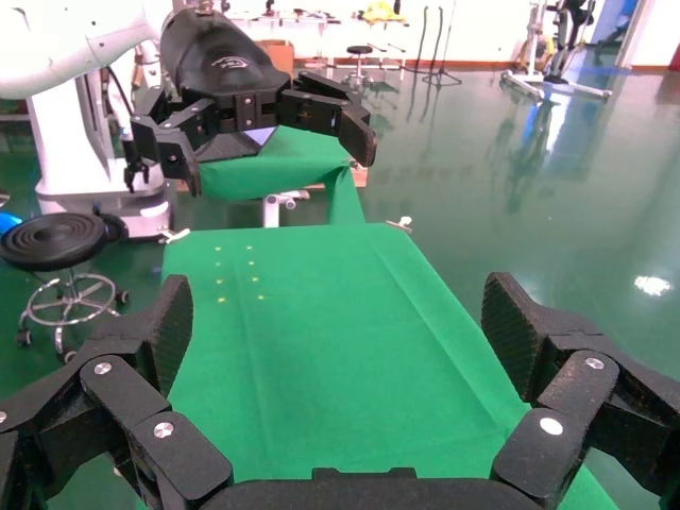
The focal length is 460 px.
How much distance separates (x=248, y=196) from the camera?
4.869ft

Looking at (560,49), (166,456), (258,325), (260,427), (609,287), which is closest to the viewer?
(166,456)

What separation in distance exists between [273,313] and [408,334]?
0.792 feet

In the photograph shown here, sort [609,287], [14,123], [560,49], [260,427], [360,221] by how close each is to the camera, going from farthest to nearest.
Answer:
[560,49]
[14,123]
[609,287]
[360,221]
[260,427]

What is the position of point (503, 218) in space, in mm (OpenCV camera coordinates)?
(859, -194, 2517)

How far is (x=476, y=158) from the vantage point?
3208mm

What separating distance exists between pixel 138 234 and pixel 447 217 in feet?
5.09

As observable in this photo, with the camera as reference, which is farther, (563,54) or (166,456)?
(563,54)

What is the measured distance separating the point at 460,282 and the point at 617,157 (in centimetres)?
204.0

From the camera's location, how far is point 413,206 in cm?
259.3

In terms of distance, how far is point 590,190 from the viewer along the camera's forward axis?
2.84 metres

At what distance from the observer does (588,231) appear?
243.9 centimetres

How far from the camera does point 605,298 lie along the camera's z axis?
198.5cm

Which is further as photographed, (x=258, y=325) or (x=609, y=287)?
(x=609, y=287)

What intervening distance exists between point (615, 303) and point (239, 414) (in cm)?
183.1

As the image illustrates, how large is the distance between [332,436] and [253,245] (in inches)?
20.12

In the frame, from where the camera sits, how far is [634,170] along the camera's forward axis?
312.3cm

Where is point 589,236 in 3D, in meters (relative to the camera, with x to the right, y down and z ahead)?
(1.244, -0.093, 2.399)

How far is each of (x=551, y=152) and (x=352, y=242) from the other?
2789 mm

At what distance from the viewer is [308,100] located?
30.2cm

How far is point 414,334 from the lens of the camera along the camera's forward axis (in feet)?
2.67

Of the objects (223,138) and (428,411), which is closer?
(428,411)

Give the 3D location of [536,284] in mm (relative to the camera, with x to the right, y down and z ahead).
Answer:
(839, 126, 2046)
